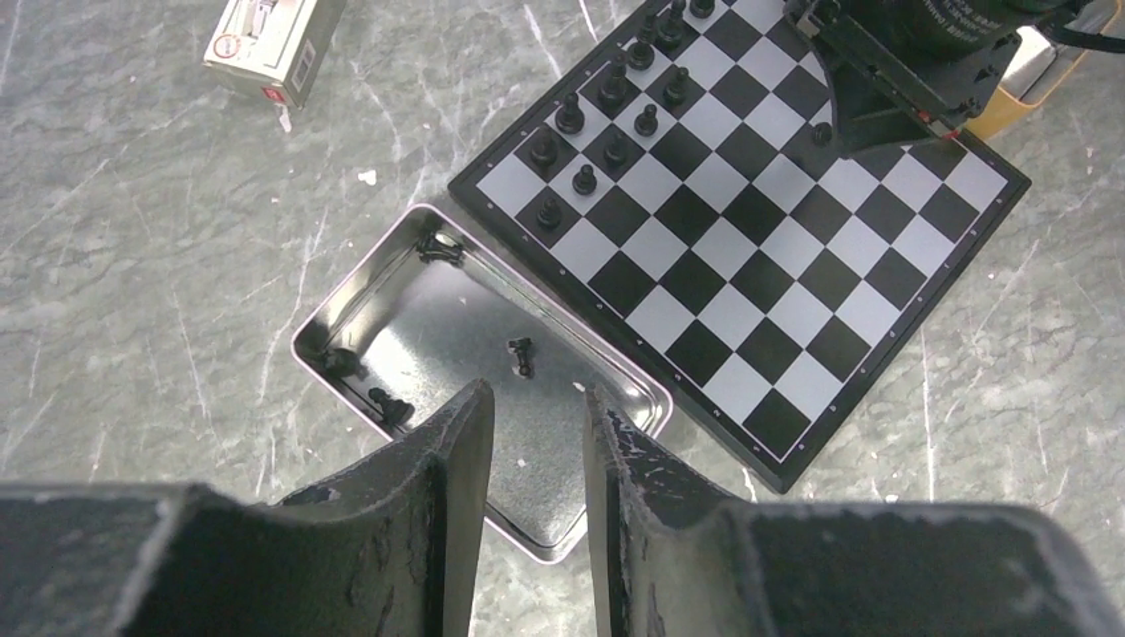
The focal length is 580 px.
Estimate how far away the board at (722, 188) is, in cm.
38.2
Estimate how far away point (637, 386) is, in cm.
35.8
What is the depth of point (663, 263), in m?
0.366
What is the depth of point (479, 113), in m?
0.399
